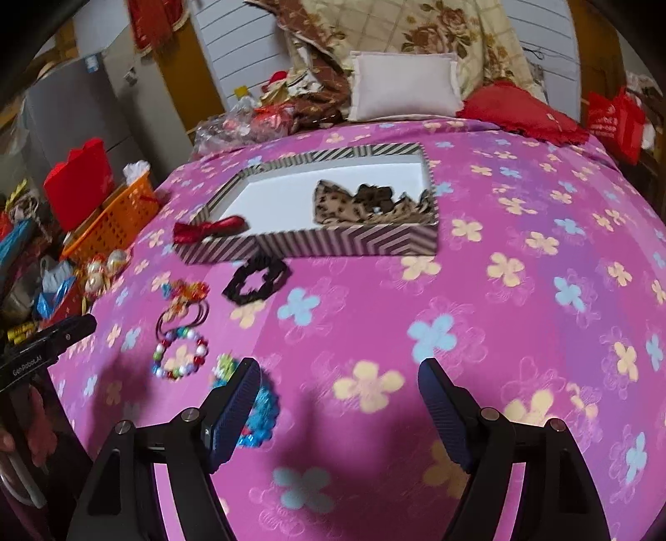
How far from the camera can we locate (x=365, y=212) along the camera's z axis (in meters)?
0.246

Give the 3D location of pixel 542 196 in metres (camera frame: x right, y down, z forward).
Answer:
(0.294, -0.140, 0.255)

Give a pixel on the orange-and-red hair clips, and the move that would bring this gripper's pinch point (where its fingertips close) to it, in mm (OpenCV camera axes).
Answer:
[185,291], offset (-176, -41, 136)

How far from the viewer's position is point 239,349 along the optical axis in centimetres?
21.0

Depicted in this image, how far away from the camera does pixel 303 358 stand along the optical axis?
0.628ft

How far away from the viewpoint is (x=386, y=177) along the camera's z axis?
0.342 metres

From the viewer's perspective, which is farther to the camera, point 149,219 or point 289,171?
point 149,219

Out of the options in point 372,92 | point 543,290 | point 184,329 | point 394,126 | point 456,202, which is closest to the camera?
point 543,290

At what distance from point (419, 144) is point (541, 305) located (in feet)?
0.963

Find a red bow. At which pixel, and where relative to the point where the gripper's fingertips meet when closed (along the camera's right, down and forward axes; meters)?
(208, 228), offset (-0.172, -0.128, 0.180)

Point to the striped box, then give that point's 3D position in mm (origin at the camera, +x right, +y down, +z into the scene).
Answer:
[333, 246], at (-2, -47, 243)

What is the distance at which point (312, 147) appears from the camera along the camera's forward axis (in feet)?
1.741

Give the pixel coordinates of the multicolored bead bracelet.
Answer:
[180,354]

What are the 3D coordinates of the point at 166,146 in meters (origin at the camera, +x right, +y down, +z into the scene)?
(-1.117, -0.988, 1.208)

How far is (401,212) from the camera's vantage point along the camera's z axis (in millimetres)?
242

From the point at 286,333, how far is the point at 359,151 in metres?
0.316

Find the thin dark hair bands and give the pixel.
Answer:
[183,318]

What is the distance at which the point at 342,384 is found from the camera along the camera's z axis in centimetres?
17.1

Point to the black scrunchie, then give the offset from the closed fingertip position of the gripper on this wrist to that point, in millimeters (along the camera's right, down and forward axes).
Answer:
(256, 279), offset (-84, -54, 134)

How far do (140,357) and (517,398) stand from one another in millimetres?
365

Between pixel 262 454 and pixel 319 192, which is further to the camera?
pixel 319 192

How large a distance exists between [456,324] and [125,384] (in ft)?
1.130

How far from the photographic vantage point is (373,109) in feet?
2.331
